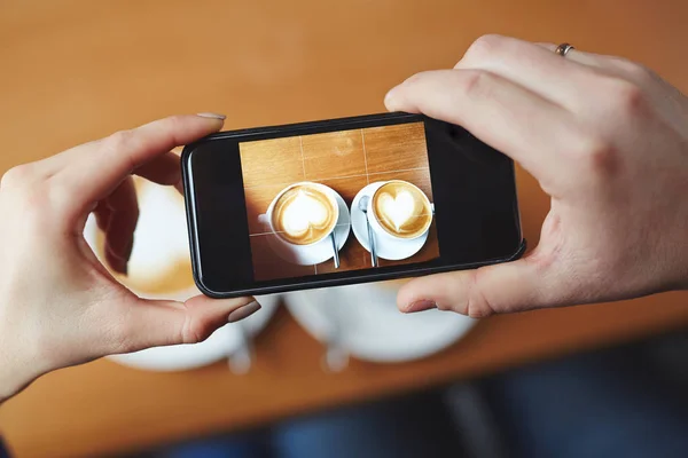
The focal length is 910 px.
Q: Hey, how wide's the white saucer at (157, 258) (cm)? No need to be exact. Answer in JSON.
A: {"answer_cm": 15}
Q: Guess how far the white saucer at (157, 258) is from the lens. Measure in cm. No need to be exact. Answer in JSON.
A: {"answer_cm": 66}
